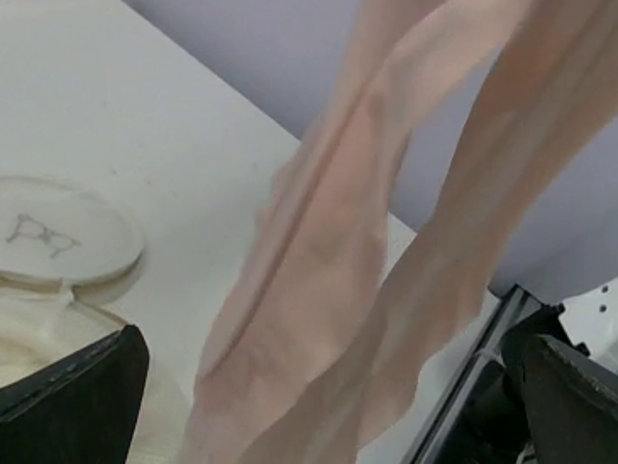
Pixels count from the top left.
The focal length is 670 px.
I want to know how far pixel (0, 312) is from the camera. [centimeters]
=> 51.5 centimeters.
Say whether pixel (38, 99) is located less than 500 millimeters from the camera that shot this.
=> No
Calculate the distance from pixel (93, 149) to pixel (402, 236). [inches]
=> Around 15.2 inches, point to point.
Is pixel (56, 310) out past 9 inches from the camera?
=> Yes
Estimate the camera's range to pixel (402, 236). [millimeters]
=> 859 millimeters or so.
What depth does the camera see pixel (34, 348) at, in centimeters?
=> 50.5 centimeters.
